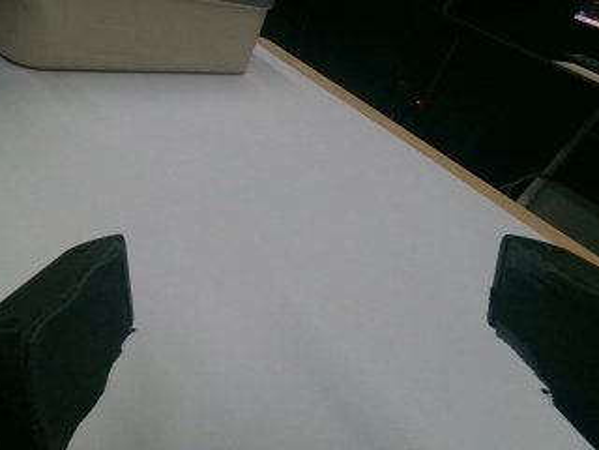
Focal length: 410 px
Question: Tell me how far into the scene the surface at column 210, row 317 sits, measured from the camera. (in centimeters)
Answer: 19.1

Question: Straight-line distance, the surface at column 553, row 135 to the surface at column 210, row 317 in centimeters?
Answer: 168.0

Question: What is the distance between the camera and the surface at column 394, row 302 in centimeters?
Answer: 24.6

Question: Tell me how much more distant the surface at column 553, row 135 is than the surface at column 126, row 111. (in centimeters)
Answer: 121.3

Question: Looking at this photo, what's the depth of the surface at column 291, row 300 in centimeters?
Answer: 21.7

